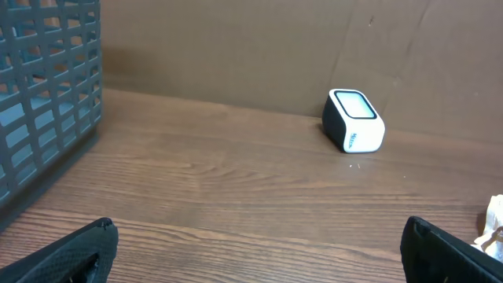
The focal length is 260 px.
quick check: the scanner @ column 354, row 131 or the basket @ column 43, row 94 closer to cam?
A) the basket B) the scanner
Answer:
A)
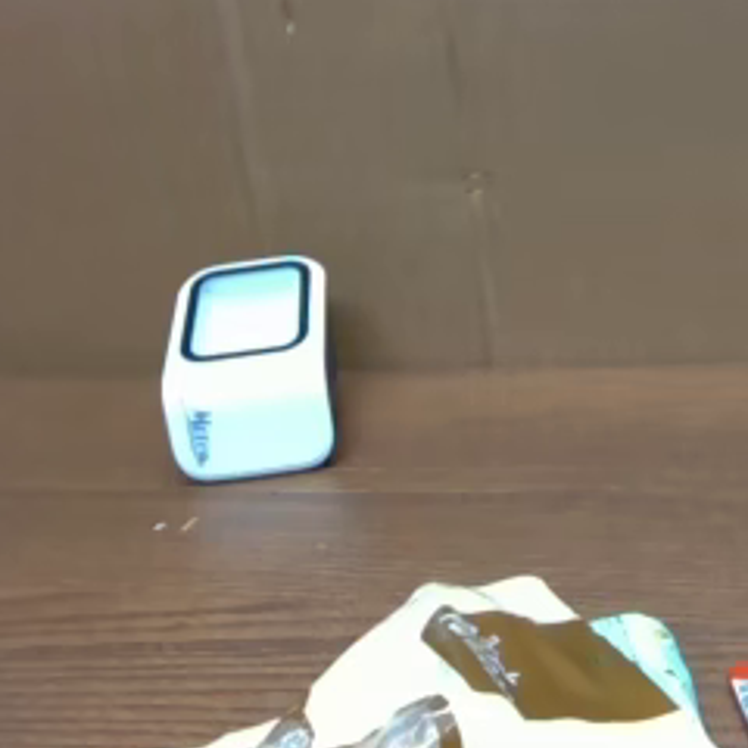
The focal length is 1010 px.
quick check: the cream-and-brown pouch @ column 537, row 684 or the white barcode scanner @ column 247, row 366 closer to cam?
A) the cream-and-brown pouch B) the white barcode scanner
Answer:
A)
